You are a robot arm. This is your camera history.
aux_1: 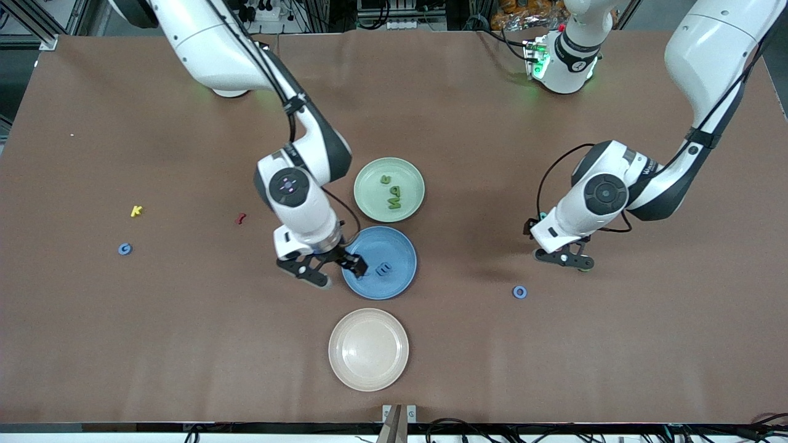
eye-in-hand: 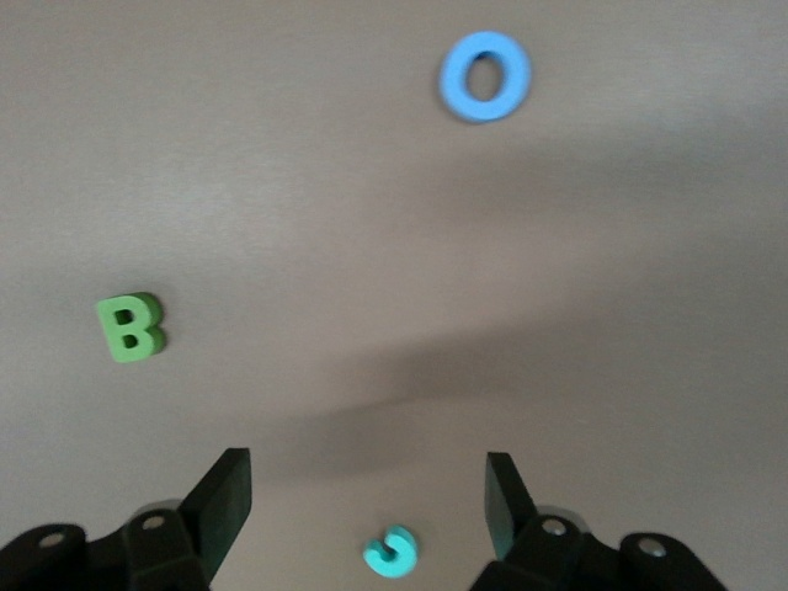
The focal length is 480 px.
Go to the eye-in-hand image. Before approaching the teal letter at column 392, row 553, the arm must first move 7 millimeters right and 77 millimeters down.
